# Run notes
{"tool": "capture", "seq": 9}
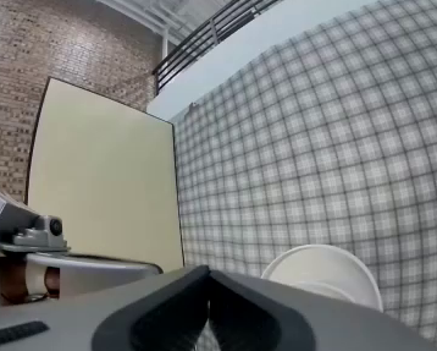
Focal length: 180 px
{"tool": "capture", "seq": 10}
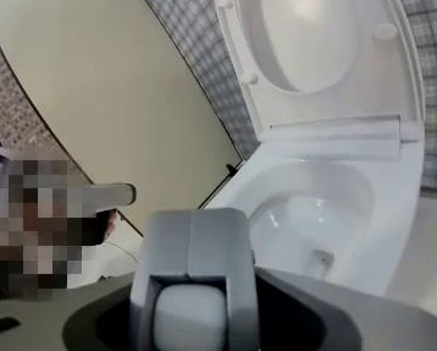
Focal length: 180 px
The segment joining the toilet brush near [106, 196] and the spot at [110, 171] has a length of 33.0 inches.
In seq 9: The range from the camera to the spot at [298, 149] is 26.5 inches.
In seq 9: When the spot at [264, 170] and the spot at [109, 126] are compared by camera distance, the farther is the spot at [109, 126].
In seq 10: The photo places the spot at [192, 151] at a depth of 45.8 inches.
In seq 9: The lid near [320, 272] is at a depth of 15.7 inches.
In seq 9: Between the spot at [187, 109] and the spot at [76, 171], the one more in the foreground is the spot at [76, 171].
